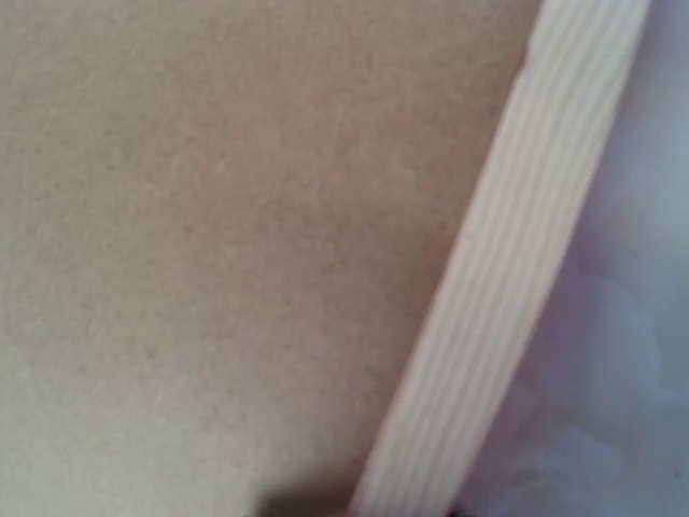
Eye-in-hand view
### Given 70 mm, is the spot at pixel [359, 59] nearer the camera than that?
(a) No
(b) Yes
(a)

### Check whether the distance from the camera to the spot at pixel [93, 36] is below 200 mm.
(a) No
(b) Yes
(b)

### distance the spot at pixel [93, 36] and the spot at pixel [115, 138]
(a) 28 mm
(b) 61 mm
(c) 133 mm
(a)

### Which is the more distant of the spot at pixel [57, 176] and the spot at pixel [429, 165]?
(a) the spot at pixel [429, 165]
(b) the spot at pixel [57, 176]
(b)

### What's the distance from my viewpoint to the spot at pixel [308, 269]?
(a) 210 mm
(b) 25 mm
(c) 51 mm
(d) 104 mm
(d)

